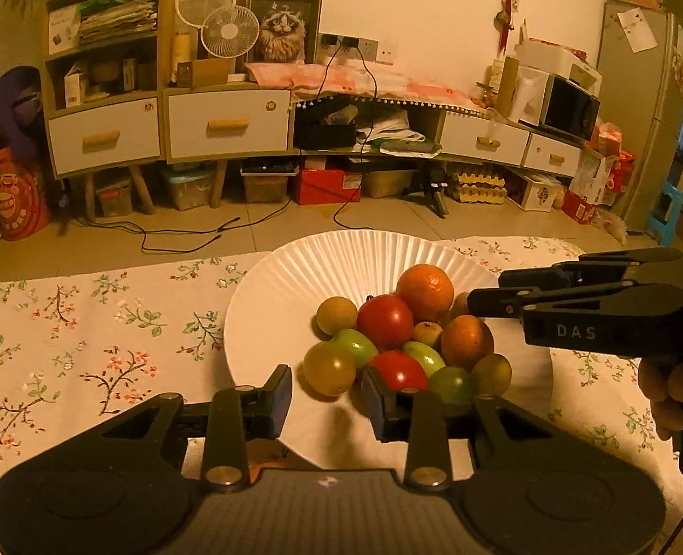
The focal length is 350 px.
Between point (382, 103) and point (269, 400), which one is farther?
point (382, 103)

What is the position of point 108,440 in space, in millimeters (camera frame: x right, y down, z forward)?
(-53, 37, 60)

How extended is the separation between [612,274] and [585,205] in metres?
1.76

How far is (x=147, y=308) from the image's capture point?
23.8cm

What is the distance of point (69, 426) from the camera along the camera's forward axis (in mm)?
149

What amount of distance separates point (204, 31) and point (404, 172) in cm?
87.3

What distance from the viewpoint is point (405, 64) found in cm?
121.4

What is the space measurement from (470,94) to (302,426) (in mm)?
1574

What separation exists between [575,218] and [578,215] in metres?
0.02

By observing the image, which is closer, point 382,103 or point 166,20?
point 166,20

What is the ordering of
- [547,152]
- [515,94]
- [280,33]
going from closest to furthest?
[280,33]
[515,94]
[547,152]

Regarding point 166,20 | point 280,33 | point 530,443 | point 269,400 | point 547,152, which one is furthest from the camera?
point 547,152

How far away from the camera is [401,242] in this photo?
0.29 meters

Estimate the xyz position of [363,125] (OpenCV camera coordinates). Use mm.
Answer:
(78, -513, 1093)

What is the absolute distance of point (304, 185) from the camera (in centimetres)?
112.3

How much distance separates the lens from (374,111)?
1.08 m

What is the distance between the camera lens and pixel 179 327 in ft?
0.75

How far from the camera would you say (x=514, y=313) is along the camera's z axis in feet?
0.58

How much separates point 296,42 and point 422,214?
78.5 centimetres

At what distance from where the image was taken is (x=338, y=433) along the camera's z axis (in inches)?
6.27

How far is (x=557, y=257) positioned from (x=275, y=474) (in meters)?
0.45

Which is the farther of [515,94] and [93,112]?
[515,94]

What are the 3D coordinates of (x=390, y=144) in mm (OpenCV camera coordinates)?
(165, -445, 1095)
